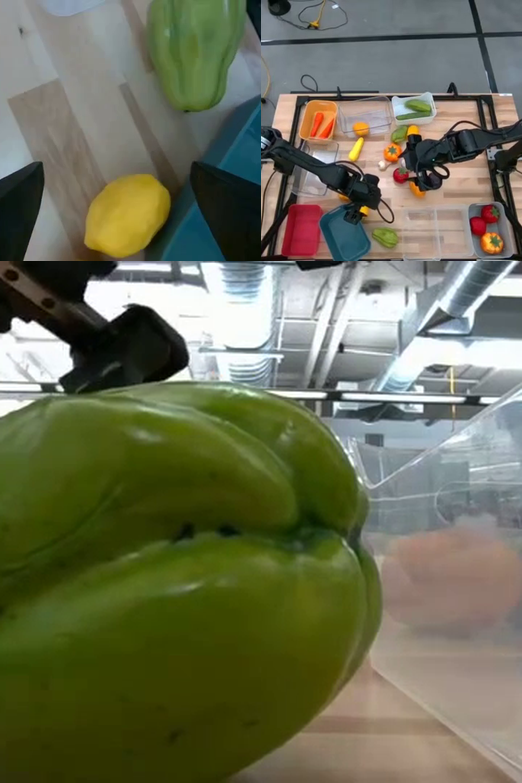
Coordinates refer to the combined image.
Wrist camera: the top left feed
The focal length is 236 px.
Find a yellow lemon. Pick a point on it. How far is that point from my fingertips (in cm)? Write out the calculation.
Where the fingertips would meet: pixel (117, 174), depth: about 11.0 cm
Yellow lemon: pixel (126, 214), depth: about 15.4 cm
Ahead = object depth - fingertip depth = 15.4 - 11.0 = 4.4 cm
Right of the fingertips: about 1.0 cm
Down from the fingertips: about 3.4 cm
Total distance = sqrt(ahead^2 + right^2 + down^2) = sqrt(4.4^2 + 1.0^2 + 3.4^2) = 5.6 cm
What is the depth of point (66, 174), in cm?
19.5
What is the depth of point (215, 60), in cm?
16.2
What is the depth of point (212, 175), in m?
0.090
